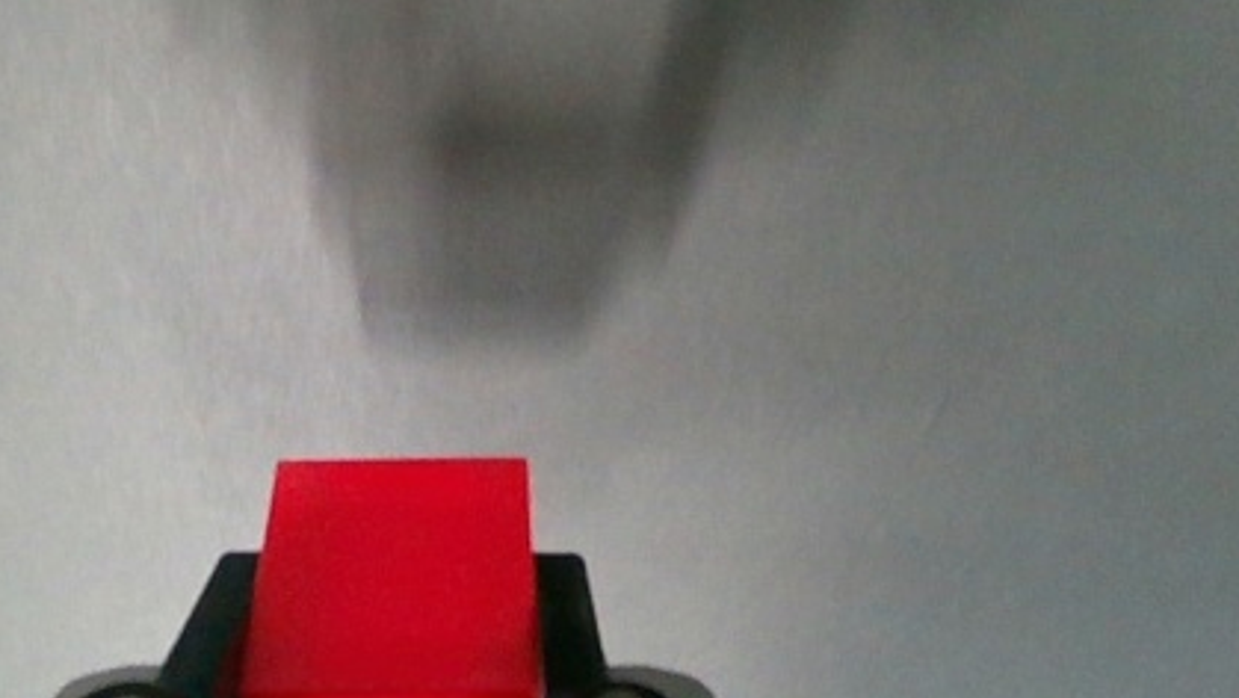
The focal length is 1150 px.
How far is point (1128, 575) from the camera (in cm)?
22.4
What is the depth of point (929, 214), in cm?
16.9
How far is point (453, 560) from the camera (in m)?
0.146
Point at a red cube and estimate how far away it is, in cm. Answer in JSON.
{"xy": [394, 619], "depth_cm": 14.0}
